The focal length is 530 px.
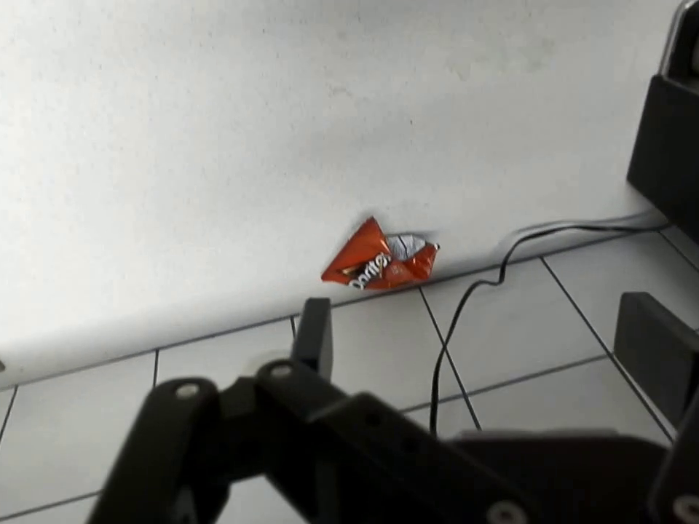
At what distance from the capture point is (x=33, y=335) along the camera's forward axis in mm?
749

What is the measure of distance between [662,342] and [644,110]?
0.692m

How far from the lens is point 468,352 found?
72.4 centimetres

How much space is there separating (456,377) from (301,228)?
11.25 inches

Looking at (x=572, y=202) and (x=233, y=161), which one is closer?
(x=233, y=161)

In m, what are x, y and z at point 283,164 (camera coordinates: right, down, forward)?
(-0.080, -0.118, 0.649)

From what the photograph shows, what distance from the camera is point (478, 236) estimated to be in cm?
78.9

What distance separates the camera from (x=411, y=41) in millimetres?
581

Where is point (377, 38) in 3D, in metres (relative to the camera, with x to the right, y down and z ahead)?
(0.031, -0.242, 0.572)

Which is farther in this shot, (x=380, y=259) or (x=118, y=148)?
(x=380, y=259)

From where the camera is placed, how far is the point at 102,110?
22.35 inches

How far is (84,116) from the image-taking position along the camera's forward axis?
22.34 inches

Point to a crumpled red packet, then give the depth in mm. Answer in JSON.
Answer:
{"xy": [369, 266], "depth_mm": 705}

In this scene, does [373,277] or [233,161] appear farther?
[373,277]

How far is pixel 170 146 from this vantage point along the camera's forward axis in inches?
23.89

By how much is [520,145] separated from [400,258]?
221 millimetres

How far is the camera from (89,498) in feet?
2.136

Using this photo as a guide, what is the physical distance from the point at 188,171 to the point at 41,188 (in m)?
0.160
